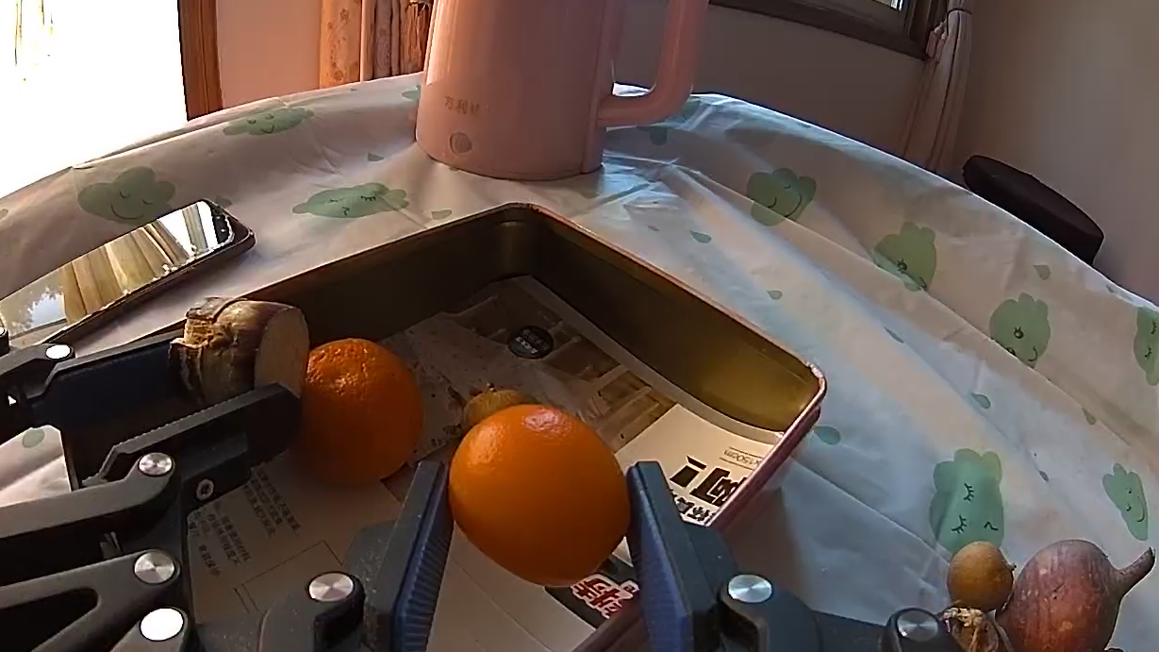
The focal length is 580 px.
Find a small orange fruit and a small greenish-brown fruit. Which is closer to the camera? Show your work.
Small orange fruit: pixel (539, 500), depth ≈ 10.1 cm
Small greenish-brown fruit: pixel (980, 581), depth ≈ 13.4 cm
Comparison: 10.1 < 13.4
Answer: small orange fruit
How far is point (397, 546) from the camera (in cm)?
8.6
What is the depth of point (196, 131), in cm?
33.8
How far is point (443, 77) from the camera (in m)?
0.360
